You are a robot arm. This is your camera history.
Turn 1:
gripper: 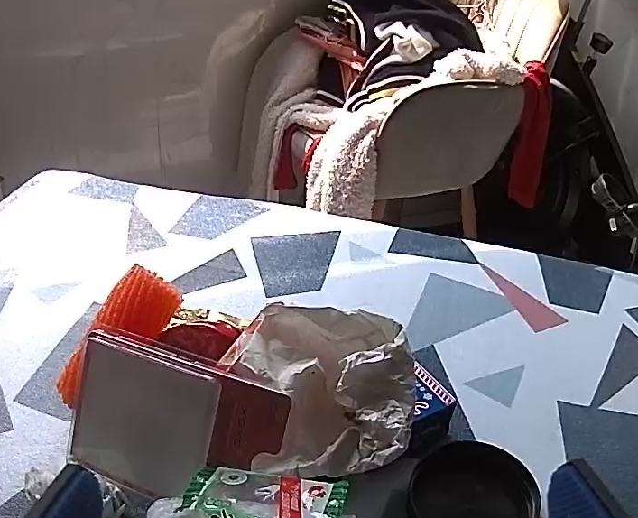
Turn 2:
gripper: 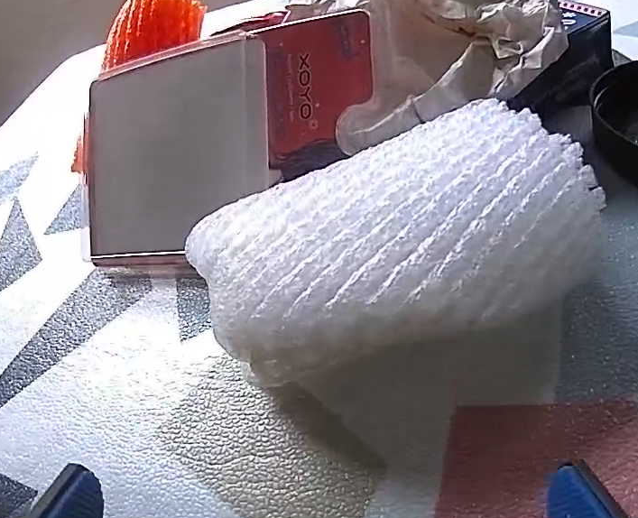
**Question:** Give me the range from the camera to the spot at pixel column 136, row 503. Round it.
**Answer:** 17cm.

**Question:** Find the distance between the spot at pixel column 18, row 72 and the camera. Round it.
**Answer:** 112cm.

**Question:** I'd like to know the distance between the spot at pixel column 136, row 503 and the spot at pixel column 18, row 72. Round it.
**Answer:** 126cm.

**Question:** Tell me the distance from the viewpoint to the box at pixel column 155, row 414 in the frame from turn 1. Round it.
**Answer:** 34cm.

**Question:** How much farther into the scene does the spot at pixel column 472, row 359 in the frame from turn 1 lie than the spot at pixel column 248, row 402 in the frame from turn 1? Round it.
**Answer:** 16cm.

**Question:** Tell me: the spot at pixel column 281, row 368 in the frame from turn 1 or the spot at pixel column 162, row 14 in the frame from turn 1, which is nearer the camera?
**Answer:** The spot at pixel column 281, row 368 in the frame from turn 1.

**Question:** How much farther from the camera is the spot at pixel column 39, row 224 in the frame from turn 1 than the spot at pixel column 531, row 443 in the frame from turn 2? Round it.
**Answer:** 52cm.

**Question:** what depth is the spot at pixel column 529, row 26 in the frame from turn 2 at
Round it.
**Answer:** 20cm.

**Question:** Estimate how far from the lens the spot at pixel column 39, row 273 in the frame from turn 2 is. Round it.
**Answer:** 30cm.

